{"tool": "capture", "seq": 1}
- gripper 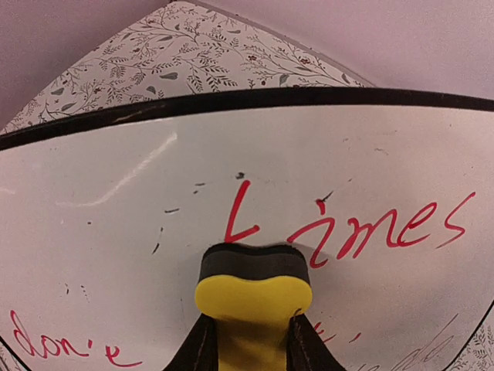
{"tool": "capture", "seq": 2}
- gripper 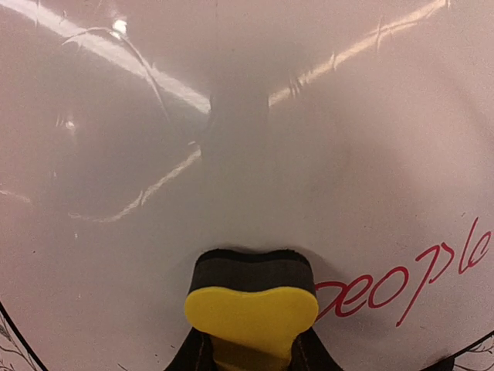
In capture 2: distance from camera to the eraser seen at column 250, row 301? The eraser seen at column 250, row 301 sits about 6.6 centimetres away.
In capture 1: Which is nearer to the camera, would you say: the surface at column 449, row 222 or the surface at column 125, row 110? The surface at column 125, row 110 is nearer.
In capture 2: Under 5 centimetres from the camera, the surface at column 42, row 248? Nope.
